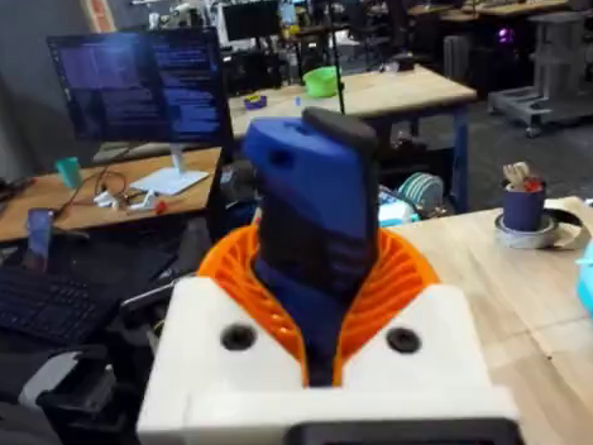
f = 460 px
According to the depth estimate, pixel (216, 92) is 1.32 meters from the camera.
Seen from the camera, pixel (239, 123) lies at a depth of 2.01 meters.
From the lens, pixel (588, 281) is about 0.62 meters away.
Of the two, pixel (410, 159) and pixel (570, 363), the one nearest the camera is pixel (570, 363).
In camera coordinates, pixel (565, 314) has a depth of 0.65 meters.
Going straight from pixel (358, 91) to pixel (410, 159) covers 0.48 meters.
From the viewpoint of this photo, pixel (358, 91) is 2.36 meters away.
